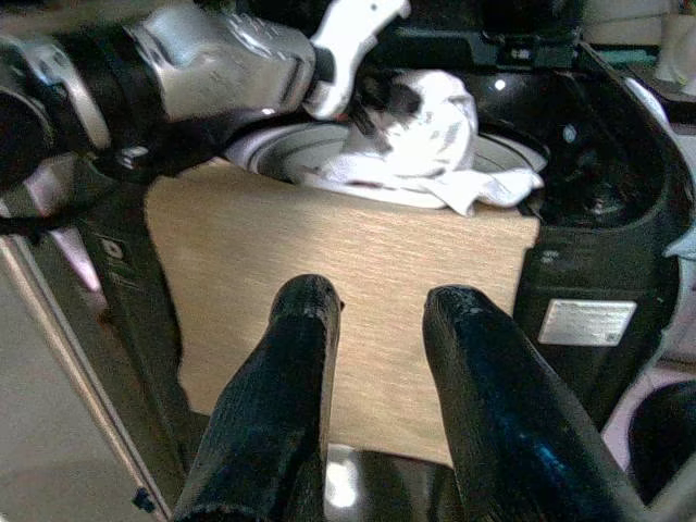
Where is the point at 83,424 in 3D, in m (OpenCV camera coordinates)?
(-0.345, 0.224, 0.571)

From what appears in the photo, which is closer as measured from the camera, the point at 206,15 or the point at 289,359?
the point at 289,359

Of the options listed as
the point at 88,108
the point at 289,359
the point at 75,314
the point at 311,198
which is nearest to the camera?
the point at 289,359

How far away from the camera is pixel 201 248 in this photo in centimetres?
40.4

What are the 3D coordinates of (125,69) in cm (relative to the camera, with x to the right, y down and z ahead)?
(-12.0, -10.0, 23.8)

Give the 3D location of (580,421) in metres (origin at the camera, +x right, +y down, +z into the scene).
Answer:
(0.033, 0.024, 0.062)

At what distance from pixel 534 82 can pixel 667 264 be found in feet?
1.15

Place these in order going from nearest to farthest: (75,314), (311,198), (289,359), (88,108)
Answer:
1. (289,359)
2. (88,108)
3. (311,198)
4. (75,314)

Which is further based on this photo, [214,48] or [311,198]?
[311,198]

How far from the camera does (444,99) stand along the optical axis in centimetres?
40.7

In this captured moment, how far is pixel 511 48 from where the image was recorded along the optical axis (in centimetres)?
57.4

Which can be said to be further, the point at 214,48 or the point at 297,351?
the point at 214,48

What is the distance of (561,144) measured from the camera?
1.596 feet

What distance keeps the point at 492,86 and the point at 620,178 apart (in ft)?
0.94

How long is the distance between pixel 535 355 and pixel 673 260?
0.33m

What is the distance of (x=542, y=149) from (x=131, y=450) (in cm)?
69.4

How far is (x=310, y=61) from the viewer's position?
32.3cm

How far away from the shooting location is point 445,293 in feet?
0.30

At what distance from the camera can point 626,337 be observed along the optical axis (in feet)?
1.18

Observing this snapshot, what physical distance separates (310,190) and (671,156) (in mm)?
301

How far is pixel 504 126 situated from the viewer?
61.5cm

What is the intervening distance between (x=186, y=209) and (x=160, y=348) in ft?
0.63

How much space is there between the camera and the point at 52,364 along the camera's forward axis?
51.5 centimetres
